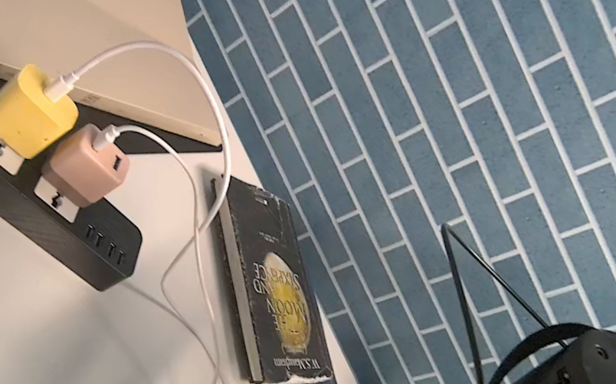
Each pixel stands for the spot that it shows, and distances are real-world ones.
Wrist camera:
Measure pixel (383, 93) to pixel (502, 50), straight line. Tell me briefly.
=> The estimated distance from pixel (502, 50) to pixel (383, 93) is 14.1 cm.
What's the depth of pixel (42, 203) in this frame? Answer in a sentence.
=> Seen from the camera, pixel (42, 203) lies at a depth of 31.9 cm.
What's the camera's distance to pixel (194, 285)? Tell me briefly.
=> The camera sees pixel (194, 285) at a depth of 47.9 cm.
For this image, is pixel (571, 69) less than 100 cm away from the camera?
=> yes
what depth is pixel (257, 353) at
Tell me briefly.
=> The range from the camera to pixel (257, 353) is 49.1 cm.
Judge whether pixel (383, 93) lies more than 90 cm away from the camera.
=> no
